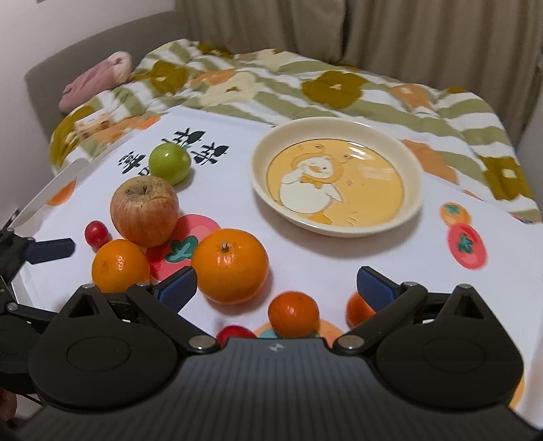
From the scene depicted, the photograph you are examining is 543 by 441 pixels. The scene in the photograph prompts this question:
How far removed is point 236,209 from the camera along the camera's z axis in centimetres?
26.9

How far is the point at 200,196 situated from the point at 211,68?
1135mm

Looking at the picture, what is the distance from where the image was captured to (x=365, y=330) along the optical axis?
0.205ft

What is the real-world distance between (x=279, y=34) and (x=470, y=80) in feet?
3.40

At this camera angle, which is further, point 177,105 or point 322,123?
point 177,105

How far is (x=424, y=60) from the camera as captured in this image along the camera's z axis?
36.28 inches

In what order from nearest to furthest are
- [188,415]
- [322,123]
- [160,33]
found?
[188,415]
[322,123]
[160,33]

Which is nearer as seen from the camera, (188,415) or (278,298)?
(188,415)

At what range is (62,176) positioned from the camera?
282mm

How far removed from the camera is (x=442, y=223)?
24.2cm

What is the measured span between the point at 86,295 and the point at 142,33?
1588 mm

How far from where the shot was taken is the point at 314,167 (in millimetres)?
302

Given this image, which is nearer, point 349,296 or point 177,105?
point 349,296

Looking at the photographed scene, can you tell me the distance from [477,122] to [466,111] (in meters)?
0.07

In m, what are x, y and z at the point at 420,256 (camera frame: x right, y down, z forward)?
(0.144, 0.047, 0.218)

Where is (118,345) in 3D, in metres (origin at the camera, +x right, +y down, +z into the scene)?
(-0.039, 0.034, 0.047)

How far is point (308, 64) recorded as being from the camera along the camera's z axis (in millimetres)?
1017

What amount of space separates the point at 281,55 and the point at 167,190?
119.6cm

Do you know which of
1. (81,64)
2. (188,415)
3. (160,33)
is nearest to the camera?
(188,415)

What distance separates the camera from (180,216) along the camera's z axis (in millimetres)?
266

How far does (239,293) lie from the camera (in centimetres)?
17.6

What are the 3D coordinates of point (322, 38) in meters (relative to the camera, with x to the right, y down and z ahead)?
(0.224, -0.810, 0.991)

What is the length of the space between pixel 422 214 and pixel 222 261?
8.71 inches
